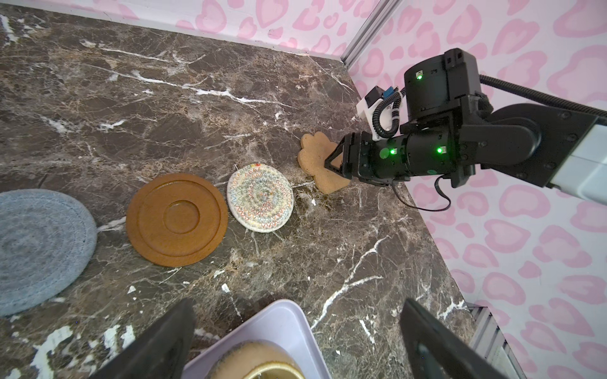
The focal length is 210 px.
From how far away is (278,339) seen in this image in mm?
267

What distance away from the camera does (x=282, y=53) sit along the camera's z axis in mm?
492

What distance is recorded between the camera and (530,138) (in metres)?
0.17

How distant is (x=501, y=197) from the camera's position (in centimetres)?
45.9

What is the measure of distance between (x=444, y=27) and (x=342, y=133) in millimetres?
313

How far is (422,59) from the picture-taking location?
0.52m

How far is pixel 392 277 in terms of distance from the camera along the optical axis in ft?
1.32

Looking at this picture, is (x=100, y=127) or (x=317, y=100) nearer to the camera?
(x=100, y=127)

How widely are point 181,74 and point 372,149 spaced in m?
0.33

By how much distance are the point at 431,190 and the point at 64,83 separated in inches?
28.53

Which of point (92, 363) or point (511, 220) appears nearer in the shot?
point (92, 363)

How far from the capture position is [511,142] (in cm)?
18.1

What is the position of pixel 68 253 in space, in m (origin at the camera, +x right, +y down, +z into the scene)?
(-0.219, 0.058, 0.205)

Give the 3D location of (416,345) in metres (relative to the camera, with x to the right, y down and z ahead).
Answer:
(0.047, 0.057, 0.082)

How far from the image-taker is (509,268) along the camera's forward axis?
471mm

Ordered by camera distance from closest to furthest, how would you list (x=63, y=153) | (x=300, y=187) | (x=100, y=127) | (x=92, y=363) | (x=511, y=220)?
(x=92, y=363) < (x=63, y=153) < (x=100, y=127) < (x=300, y=187) < (x=511, y=220)

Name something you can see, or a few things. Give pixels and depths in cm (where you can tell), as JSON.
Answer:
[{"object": "blue-grey coaster", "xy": [39, 249]}, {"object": "brown wooden disc", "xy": [177, 218], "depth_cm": 26.1}]

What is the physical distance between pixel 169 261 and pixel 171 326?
0.614 ft
